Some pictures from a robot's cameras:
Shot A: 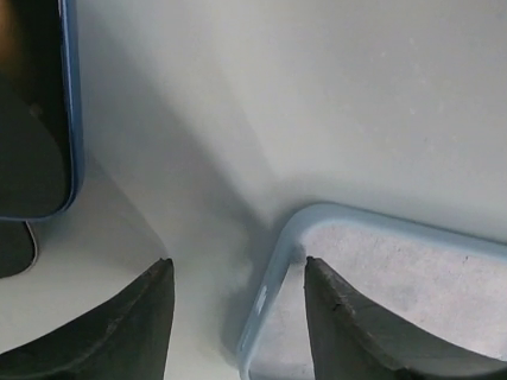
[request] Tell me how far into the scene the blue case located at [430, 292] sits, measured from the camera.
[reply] 17.6 centimetres, roughly.
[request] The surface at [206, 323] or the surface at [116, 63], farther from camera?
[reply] Looks like the surface at [206, 323].
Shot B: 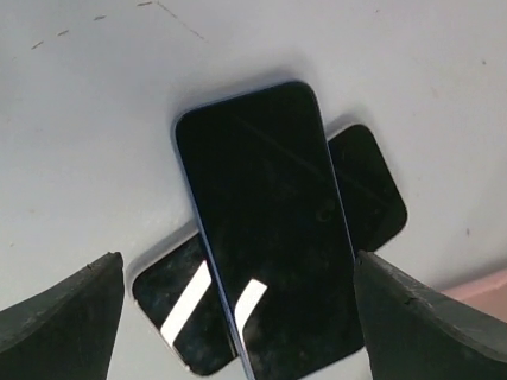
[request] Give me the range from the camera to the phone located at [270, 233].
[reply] Roughly 22.3 centimetres from the viewpoint.
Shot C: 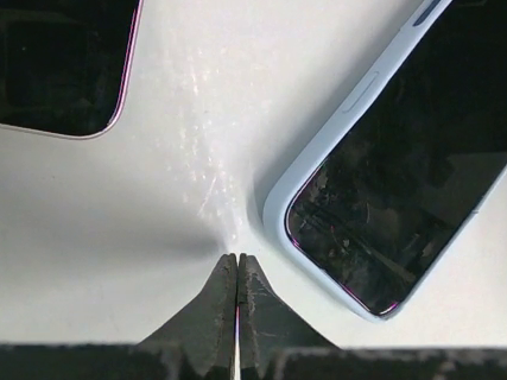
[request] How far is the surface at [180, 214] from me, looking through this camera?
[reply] 14.3 centimetres or so.
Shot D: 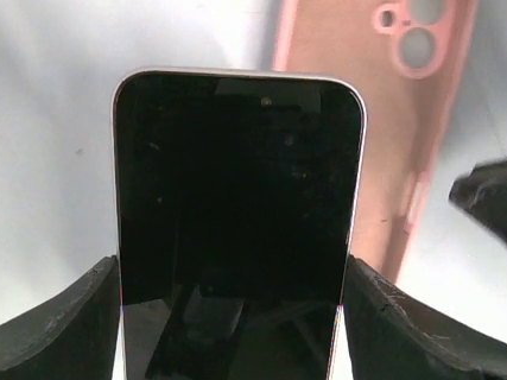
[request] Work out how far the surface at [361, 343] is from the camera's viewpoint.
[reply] Maybe 11.8 centimetres.
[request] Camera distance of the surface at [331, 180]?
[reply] Its depth is about 12.8 centimetres.
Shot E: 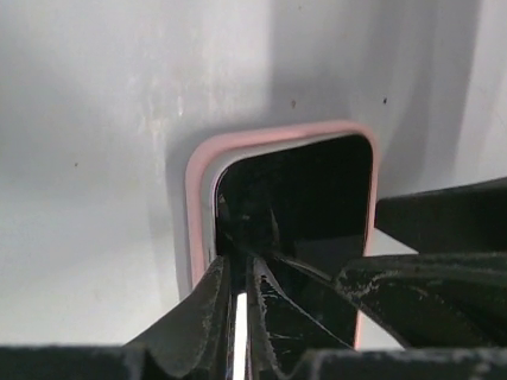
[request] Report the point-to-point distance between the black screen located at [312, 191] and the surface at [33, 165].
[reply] Best guess: 9.4 centimetres.
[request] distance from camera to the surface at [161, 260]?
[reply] It's about 16.5 centimetres away.
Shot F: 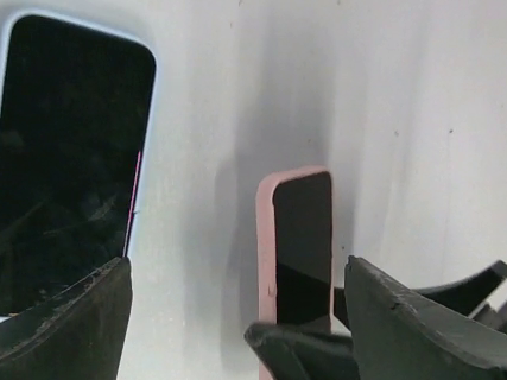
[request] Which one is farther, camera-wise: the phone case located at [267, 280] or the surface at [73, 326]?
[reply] The phone case located at [267, 280] is farther.
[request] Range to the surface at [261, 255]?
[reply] Close to 27.0 centimetres.
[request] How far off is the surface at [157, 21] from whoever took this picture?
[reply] It's roughly 25.2 centimetres from the lens.
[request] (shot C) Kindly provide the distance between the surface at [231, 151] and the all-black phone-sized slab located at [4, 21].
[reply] Around 7.0 centimetres, point to point.
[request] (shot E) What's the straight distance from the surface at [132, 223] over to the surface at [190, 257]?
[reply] They're about 2.5 centimetres apart.
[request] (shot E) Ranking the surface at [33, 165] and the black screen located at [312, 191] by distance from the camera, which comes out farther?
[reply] The black screen located at [312, 191] lies farther out.
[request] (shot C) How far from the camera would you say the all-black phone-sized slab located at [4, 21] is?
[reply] Roughly 10.9 centimetres from the viewpoint.
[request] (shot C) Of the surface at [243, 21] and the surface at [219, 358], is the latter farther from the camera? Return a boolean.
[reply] false
